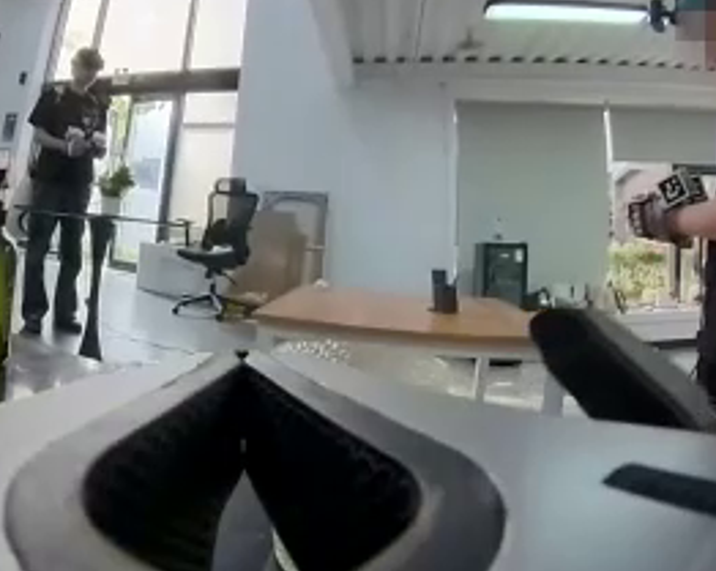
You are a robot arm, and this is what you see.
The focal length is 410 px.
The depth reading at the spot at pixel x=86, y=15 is 4.10 meters.
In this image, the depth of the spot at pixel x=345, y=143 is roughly 4.15 meters.
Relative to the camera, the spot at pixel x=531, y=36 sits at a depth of 3.44 meters.
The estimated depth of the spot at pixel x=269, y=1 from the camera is 3.96 meters.
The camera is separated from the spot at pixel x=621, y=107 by 4.09 meters.
